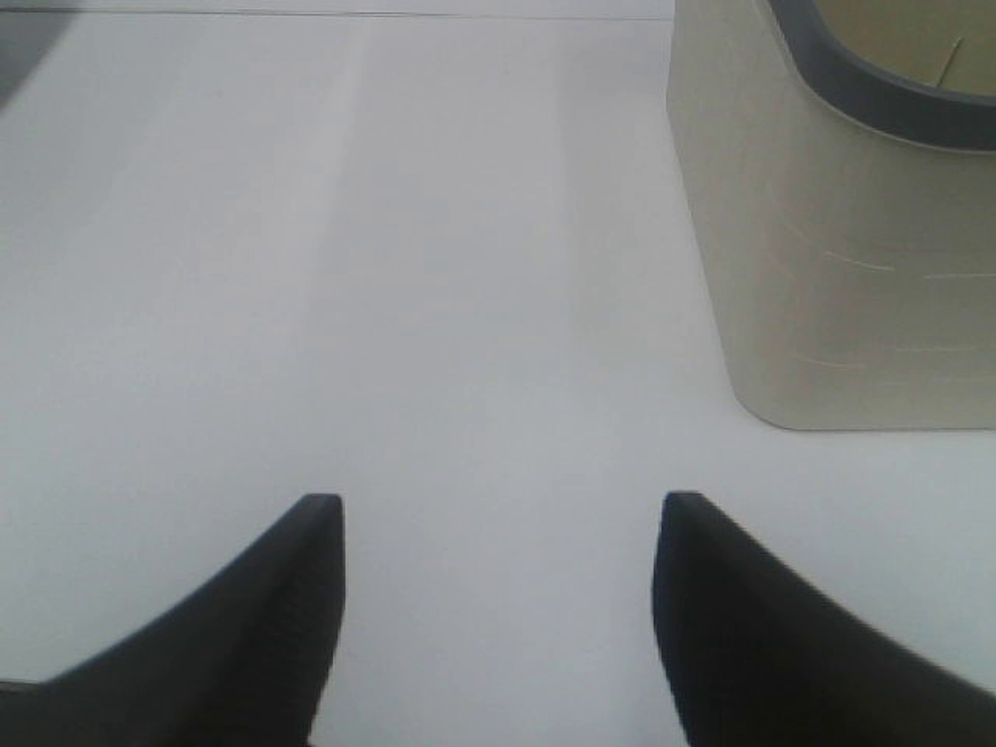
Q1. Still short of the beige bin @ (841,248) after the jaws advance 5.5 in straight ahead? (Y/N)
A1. Y

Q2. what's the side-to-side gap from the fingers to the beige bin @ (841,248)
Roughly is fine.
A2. Right by 6 in

